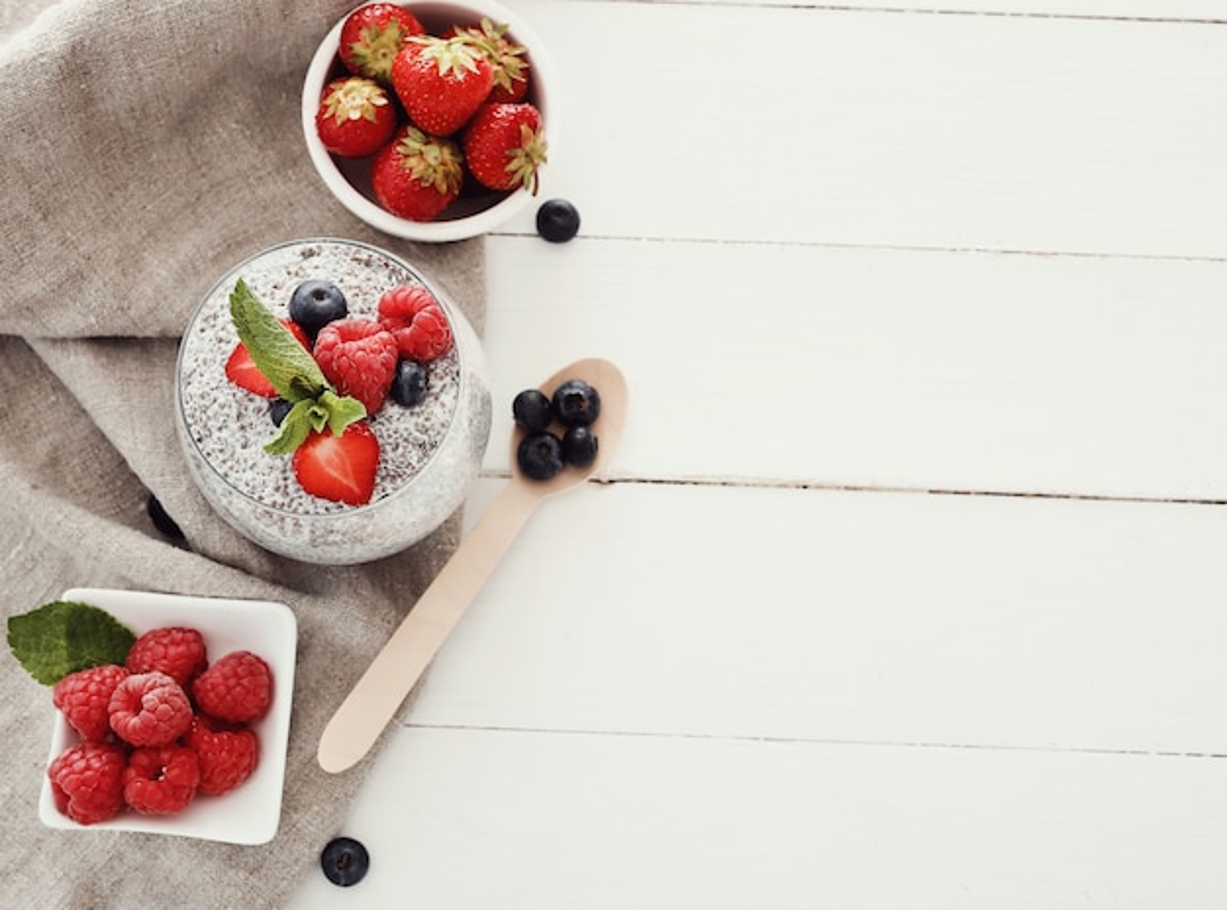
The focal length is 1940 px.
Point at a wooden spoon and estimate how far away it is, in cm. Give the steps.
Pixel: (463, 579)
Edge pixels: (326, 767), (616, 367)
Apparent size = √((616 - 326)² + (767 - 367)²) = 494 px
True size ≈ 16.5 cm
Distance = focal length · true size / apparent size = 1940 · 16.5 / 494 = 64.8 cm
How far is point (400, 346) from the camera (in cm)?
58.8
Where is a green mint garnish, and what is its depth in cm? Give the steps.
Pixel: (289, 375)
Edge pixels: (236, 283), (336, 434)
Apparent size = √((336 - 236)² + (434 - 283)²) = 181 px
True size ≈ 5.3 cm
Distance = focal length · true size / apparent size = 1940 · 5.3 / 181 = 56.8 cm
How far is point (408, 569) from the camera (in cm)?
66.2
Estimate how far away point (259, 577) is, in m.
0.652
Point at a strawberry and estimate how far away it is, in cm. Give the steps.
Pixel: (441, 81)
Edge pixels: (426, 132), (457, 36)
Apparent size = √((457 - 426)² + (132 - 36)²) = 101 px
True size ≈ 3.2 cm
Distance = focal length · true size / apparent size = 1940 · 3.2 / 101 = 61.5 cm
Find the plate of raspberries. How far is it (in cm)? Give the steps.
Pixel: (163, 712)
Edge pixels: (10, 624), (283, 779)
Apparent size = √((283 - 10)² + (779 - 624)²) = 314 px
True size ≈ 9.8 cm
Distance = focal length · true size / apparent size = 1940 · 9.8 / 314 = 60.5 cm
